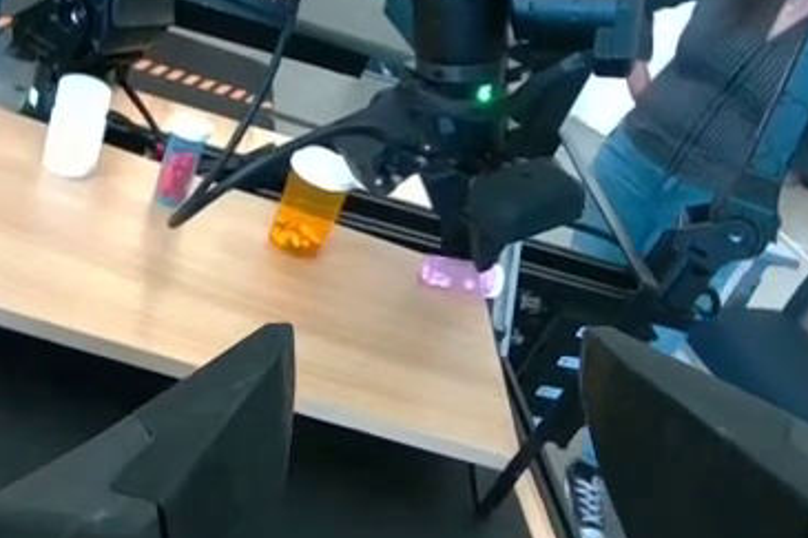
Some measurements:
**Question:** After rotating this photo by 360 degrees, is the white bottle at column 83, row 91 to the right or left of the white cap at column 317, row 164?
**Answer:** left

**Question:** Suppose the white cap at column 317, row 164 and the white bottle at column 83, row 91 swapped spots. In the image, which side of the white cap at column 317, row 164 would the white bottle at column 83, row 91 then be on: right or left?
**Answer:** right

